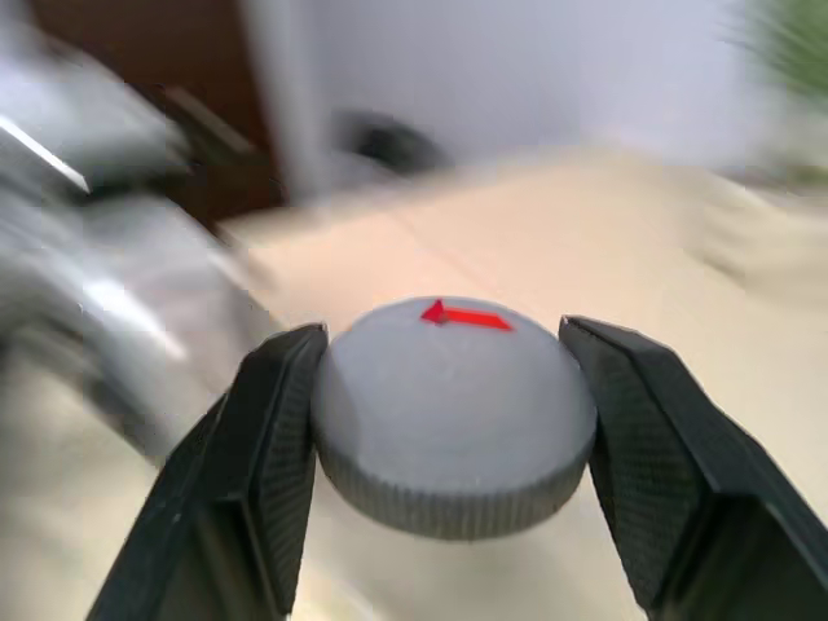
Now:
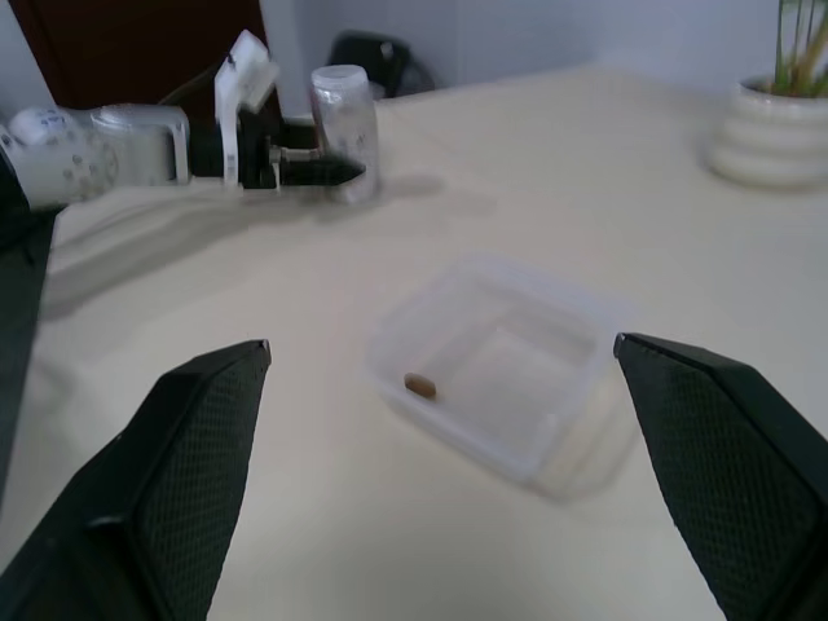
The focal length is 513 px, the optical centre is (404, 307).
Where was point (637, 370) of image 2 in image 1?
on the gripper
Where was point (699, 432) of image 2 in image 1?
on the gripper
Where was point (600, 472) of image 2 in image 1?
out of view
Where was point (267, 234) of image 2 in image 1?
hidden
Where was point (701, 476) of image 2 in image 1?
on the gripper
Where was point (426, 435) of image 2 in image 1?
out of view
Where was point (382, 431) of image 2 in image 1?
out of view
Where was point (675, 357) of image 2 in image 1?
on the gripper
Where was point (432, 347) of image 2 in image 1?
hidden
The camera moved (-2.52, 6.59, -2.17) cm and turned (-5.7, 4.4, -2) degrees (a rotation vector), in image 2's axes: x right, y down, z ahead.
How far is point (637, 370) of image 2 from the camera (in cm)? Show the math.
In image 1: it moves with the camera, so can't triangulate
Estimated depth ≈ 9.6 cm
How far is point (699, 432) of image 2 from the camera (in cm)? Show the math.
In image 1: it moves with the camera, so can't triangulate
Estimated depth ≈ 7.5 cm
